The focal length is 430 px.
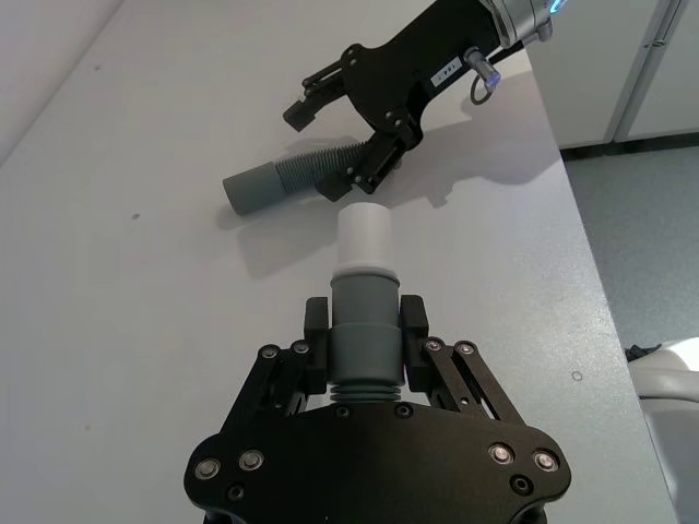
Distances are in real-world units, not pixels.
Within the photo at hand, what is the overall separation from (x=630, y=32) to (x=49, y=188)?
3.890 ft

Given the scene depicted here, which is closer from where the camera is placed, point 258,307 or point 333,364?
point 333,364

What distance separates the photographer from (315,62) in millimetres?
382

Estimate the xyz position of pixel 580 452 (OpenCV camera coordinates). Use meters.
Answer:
(0.102, 0.083, 0.187)

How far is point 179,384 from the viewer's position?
0.735 feet

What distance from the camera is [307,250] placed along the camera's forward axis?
266mm

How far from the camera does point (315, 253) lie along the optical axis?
26.4 centimetres

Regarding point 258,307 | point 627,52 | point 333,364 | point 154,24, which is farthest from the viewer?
point 627,52

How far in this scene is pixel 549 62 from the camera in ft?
3.37

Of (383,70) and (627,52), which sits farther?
(627,52)

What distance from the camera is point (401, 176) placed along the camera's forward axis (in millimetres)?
294

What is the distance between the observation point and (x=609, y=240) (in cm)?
111.1

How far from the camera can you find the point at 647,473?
18.0cm

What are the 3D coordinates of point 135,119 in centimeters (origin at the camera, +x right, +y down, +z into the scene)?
(-18.2, -12.3, 36.5)

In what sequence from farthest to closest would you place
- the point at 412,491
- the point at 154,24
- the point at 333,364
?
1. the point at 154,24
2. the point at 333,364
3. the point at 412,491

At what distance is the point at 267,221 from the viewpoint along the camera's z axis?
0.929ft

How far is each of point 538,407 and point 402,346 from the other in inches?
3.50

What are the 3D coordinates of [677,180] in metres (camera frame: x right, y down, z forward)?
(0.927, -0.233, 1.199)

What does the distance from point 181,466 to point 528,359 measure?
17.5cm

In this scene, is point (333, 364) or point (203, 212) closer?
point (333, 364)

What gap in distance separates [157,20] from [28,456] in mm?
452

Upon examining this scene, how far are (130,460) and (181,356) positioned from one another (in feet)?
0.18

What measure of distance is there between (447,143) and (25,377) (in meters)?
0.30
